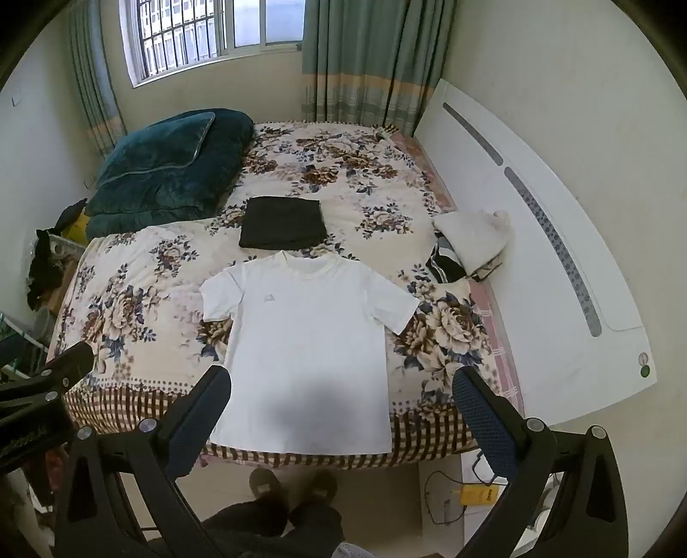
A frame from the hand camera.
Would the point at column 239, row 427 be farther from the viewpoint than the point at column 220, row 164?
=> No.
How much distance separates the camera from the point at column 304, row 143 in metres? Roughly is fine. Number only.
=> 1.52
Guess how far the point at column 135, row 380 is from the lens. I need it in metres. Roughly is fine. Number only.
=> 0.70
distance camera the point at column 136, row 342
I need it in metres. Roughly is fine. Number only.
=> 0.78
